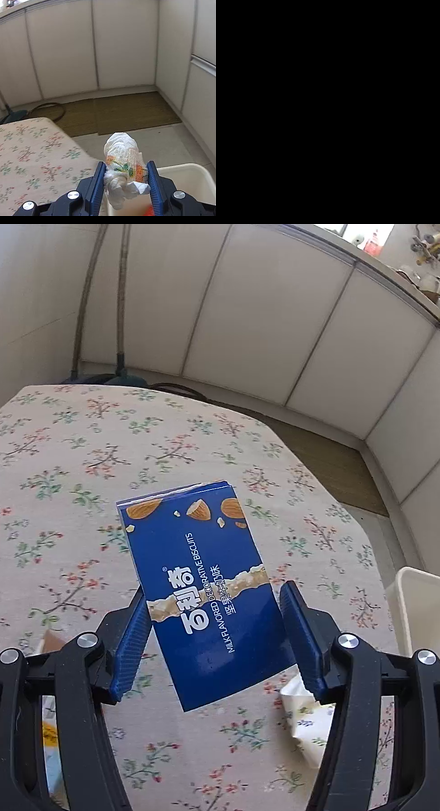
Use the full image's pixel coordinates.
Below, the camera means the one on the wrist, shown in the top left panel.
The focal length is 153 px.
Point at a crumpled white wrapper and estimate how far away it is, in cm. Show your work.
Position in the image: (122, 161)
Edge pixels: (105, 173), (145, 166)
Size in the image = √((145 − 105)² + (173 − 166)²) = 41 px
Physical size ≈ 3.0 cm
Distance from the camera = focal length × physical size / size in the image = 153 × 3.0 / 41 = 11.2 cm
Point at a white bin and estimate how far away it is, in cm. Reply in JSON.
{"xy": [208, 178], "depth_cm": 28.8}
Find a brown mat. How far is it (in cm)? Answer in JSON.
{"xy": [118, 114], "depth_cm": 92.7}
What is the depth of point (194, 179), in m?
0.323
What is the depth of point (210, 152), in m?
0.579
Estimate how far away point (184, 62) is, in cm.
64.0
